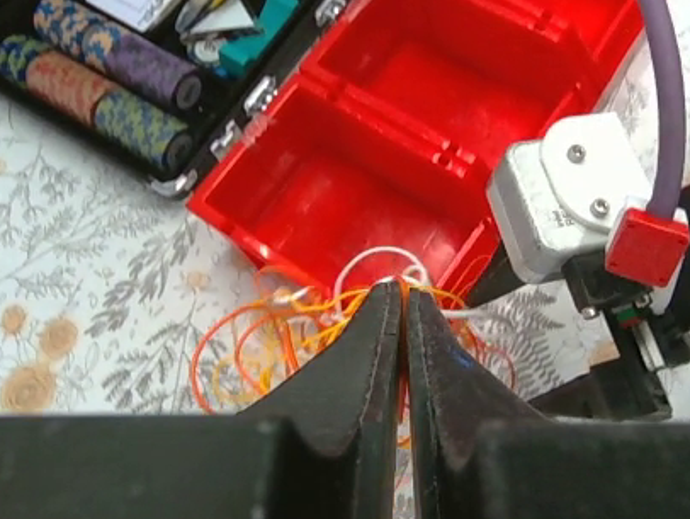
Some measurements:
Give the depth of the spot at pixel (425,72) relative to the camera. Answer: approximately 52.6 cm
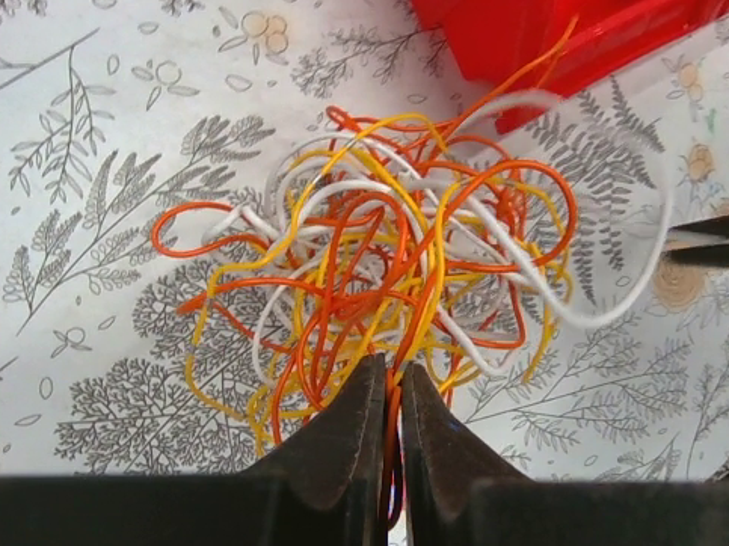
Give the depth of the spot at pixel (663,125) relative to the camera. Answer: approximately 28.8 cm
